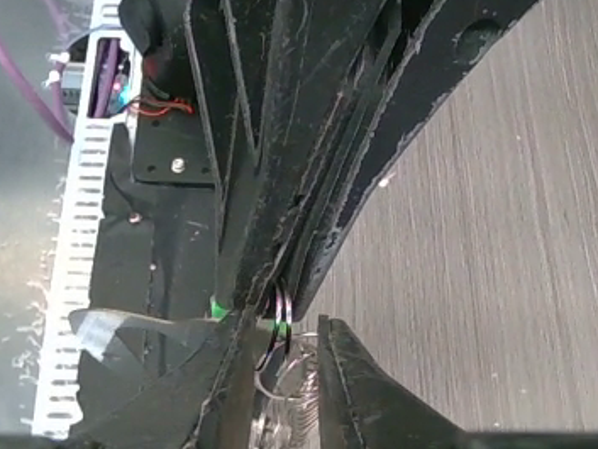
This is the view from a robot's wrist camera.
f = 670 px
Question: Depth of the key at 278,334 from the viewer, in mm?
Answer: 157 millimetres

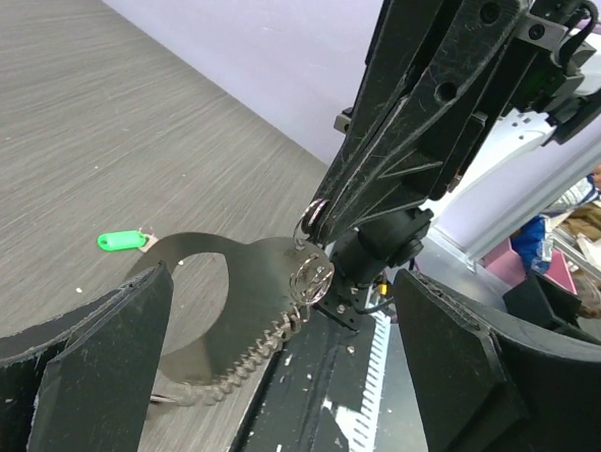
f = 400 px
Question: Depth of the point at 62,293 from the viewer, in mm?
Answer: 348 millimetres

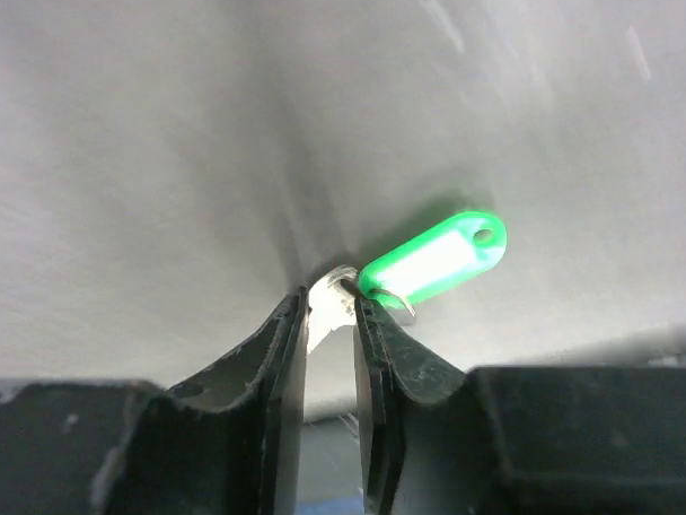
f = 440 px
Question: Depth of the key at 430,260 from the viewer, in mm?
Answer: 127 millimetres

